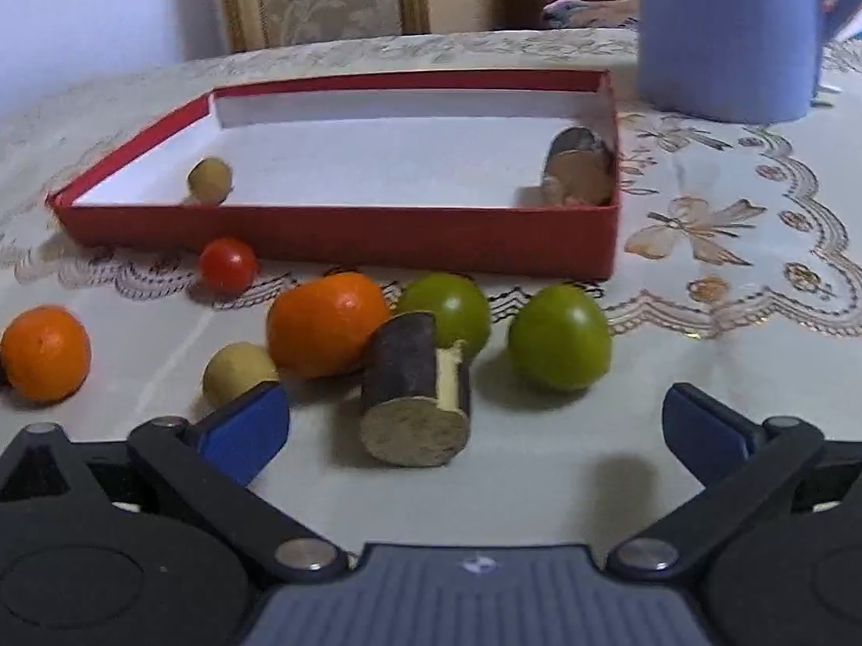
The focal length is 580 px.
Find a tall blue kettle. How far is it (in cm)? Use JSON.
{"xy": [738, 26], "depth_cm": 36.4}
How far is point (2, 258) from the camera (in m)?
0.302
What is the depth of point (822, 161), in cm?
32.5
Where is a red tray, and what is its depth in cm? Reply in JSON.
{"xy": [404, 167], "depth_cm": 34.8}
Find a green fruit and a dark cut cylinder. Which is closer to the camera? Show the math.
Green fruit: pixel (560, 347), depth ≈ 17.9 cm
Dark cut cylinder: pixel (416, 386), depth ≈ 15.6 cm
Depths: 15.6 < 17.9
Answer: dark cut cylinder
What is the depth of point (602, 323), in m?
0.184
